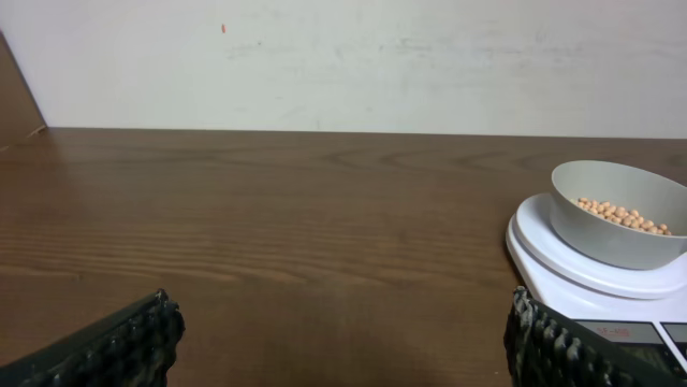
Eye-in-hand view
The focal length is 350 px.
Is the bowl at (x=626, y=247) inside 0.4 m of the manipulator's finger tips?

Yes

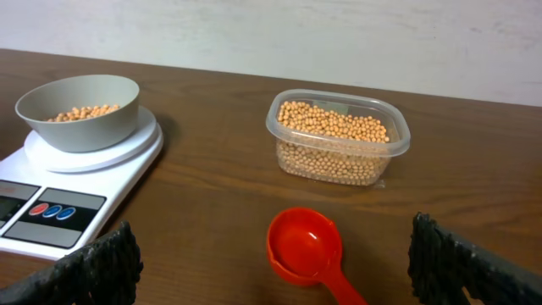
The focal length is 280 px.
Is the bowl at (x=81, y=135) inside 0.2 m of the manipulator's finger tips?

No

